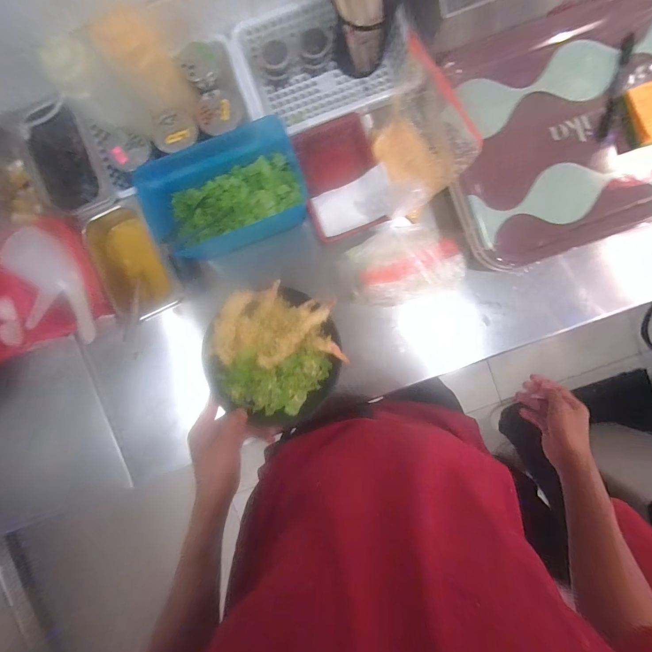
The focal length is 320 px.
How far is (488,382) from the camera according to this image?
1289 millimetres

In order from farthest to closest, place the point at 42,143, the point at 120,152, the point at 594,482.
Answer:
the point at 42,143
the point at 120,152
the point at 594,482

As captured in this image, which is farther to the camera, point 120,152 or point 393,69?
point 393,69

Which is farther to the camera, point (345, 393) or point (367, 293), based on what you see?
point (345, 393)

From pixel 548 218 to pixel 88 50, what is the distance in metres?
0.624

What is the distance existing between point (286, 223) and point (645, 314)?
1.529 m

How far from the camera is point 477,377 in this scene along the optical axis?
51.23 inches

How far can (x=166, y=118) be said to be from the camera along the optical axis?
450mm

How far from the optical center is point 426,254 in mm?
463

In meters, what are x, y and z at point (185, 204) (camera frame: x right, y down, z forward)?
(-0.216, -0.187, 0.496)

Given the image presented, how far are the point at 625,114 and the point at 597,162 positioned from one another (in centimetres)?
6.4

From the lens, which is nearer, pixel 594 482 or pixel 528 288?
pixel 594 482

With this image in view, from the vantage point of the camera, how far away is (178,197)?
1.602 feet

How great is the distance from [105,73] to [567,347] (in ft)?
5.664

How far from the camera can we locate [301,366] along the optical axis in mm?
449

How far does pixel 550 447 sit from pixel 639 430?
53.61 inches

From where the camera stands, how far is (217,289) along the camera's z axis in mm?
598

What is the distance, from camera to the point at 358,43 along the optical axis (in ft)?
1.547

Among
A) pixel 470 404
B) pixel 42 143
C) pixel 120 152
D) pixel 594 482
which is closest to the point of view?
pixel 594 482

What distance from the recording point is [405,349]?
1.767ft

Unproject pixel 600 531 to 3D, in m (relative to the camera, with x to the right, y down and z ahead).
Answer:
(0.328, 0.245, 0.385)

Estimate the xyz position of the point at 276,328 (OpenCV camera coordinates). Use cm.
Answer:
(-6.8, 0.3, 43.8)

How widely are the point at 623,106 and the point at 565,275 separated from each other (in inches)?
9.27
